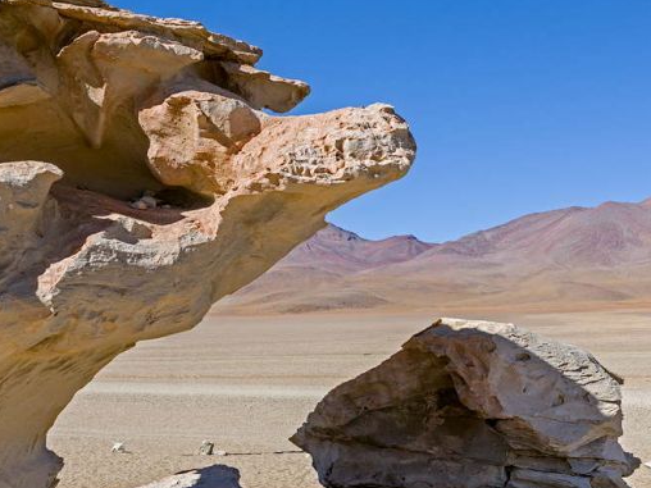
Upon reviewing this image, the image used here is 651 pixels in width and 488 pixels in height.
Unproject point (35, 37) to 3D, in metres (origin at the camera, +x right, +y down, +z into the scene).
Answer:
(-3.41, -2.42, 10.31)

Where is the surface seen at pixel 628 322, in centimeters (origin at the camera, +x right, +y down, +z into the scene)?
(1997, 516, 5966)

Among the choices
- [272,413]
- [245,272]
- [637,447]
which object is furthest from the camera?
[272,413]

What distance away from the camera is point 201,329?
2543 inches

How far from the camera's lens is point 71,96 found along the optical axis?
10450 mm

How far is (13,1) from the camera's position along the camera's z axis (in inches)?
385

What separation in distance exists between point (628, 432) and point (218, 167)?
524 inches

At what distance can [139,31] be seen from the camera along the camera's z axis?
32.4 ft

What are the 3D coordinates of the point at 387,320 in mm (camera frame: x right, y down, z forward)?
(4951, 6174, 71752)

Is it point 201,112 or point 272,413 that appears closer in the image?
point 201,112

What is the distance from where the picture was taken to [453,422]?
12.5 meters

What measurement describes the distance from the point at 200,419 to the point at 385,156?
589 inches

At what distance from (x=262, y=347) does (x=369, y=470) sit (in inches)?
1374

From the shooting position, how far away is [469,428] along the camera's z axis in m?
12.3

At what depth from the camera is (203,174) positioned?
10117 mm

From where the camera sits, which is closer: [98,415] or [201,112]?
[201,112]

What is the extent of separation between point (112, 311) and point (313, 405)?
54.2 ft

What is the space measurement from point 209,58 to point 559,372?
19.5 feet

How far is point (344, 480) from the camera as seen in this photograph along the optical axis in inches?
497

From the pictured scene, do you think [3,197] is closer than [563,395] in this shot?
Yes

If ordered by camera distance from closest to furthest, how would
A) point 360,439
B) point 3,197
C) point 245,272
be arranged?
point 3,197
point 245,272
point 360,439

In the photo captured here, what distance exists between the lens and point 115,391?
28.9 meters

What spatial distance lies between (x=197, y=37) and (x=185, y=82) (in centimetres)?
60
